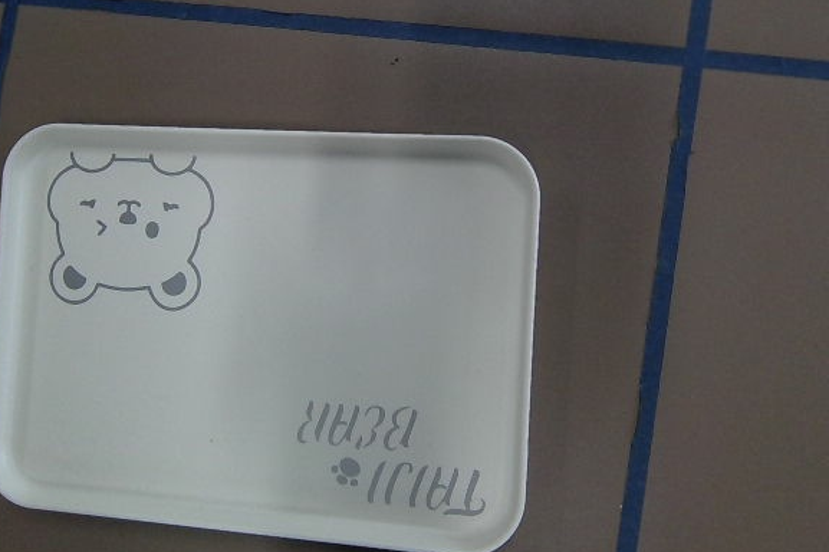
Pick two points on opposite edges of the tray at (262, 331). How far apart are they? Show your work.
Actual size: about 22.6 cm
Edge pixels: (251, 533), (270, 131)
Size in pixels = sqrt((270 - 251)^2 + (533 - 131)^2) = 402 px
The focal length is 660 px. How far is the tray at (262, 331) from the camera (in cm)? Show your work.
Distance = focal length * actual size / size in pixels = 660 * 22.6 / 402 = 37.1 cm
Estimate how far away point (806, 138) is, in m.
0.349
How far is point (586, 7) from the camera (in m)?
0.367
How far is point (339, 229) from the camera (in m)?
0.376
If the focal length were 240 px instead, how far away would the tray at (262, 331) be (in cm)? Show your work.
Distance = focal length * actual size / size in pixels = 240 * 22.6 / 402 = 13.5 cm
